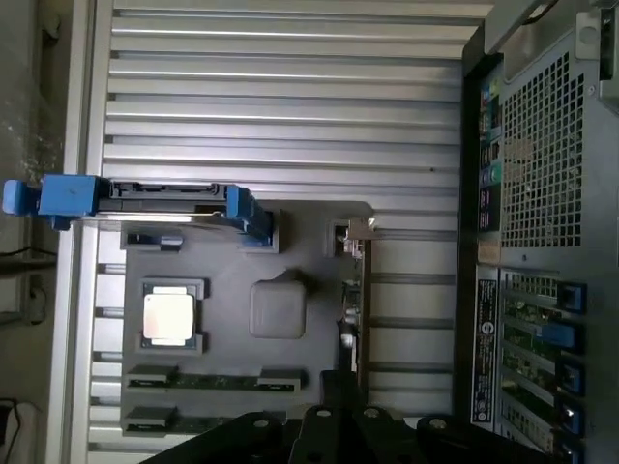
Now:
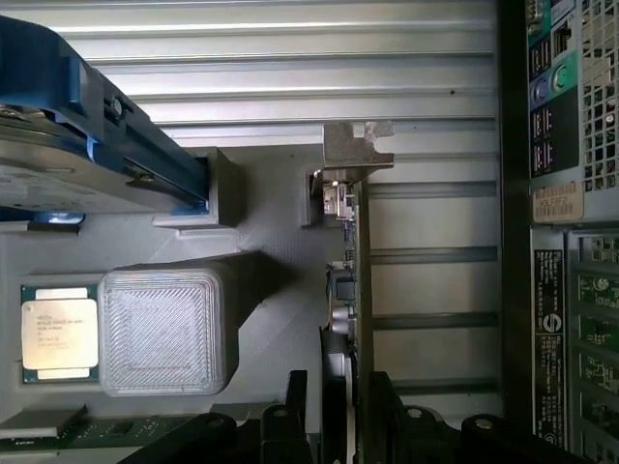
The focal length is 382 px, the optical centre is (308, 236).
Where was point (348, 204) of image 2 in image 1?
[358, 249]
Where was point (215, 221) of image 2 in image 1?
[276, 252]
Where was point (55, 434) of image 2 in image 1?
[164, 380]
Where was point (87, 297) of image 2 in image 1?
[186, 293]
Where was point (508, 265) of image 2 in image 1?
[460, 288]
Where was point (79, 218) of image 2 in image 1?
[180, 241]
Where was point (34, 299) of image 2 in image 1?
[152, 293]
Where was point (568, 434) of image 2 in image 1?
[494, 401]
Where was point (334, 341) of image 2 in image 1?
[346, 328]
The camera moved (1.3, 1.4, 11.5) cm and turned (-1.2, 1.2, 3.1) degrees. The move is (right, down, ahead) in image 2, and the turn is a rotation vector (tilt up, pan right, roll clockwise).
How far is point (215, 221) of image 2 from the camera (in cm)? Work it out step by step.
Match in image 1: (276, 252)
Lens distortion: small
Without the rotation = (276, 252) rotated by (1.2, -1.2, -3.1) degrees = (269, 246)
Shift in x = 269 - 215 = 54 px
Pixels from centre = 269 - 308 = -39 px
Depth = (focal length * move right - pixels from centre * move ahead) / shift = (382 * 1.3 - (-39) * 11.5) / 54 = (496.6 - (-448.5)) / 54 = 945.1 / 54 = 17.5 cm
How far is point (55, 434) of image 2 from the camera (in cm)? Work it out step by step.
Match in image 1: (164, 380)
Lens distortion: small
Without the rotation = (164, 380) rotated by (1.2, -1.2, -3.1) degrees = (164, 380)
Shift in x = 164 - 55 = 109 px
Pixels from centre = 164 - 308 = -144 px
Depth = (focal length * move right - pixels from centre * move ahead) / shift = (382 * 1.3 - (-144) * 11.5) / 109 = (496.6 - (-1656)) / 109 = 2152.6 / 109 = 19.7 cm
